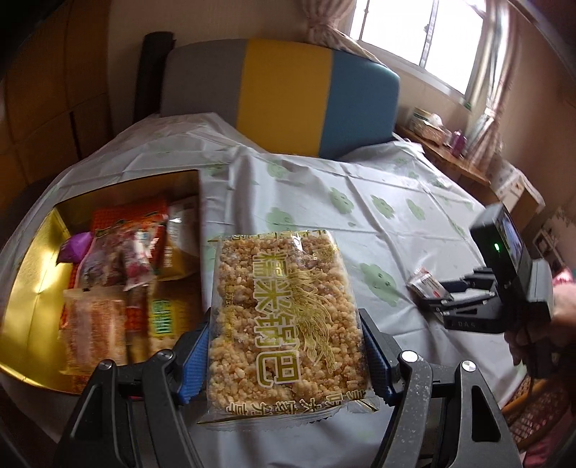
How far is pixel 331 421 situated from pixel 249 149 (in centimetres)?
45.5

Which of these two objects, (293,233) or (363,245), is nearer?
(293,233)

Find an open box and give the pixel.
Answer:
(32,288)

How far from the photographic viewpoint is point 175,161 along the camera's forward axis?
38.9cm

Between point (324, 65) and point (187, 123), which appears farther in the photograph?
point (324, 65)

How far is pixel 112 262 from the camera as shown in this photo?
18.6cm

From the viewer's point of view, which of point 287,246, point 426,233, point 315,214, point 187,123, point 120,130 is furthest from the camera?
point 120,130

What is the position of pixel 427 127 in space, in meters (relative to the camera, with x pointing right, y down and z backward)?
(0.788, -0.685, -0.903)

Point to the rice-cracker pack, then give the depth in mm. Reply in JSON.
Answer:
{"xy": [284, 317], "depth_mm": 99}

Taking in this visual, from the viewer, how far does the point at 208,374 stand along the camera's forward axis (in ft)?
0.27

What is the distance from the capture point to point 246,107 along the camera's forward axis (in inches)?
30.73

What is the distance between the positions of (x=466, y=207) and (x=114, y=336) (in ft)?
2.64

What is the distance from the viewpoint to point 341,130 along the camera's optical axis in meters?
0.87

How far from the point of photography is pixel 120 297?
0.16 metres

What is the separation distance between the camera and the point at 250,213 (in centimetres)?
28.4

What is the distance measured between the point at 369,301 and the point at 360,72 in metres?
1.01

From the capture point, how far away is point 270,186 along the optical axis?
0.35 meters

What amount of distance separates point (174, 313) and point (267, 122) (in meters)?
0.90

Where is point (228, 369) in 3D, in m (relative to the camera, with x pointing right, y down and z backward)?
(-0.024, 0.051, -0.083)

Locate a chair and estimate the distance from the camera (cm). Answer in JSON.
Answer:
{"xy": [288, 97], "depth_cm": 77.0}
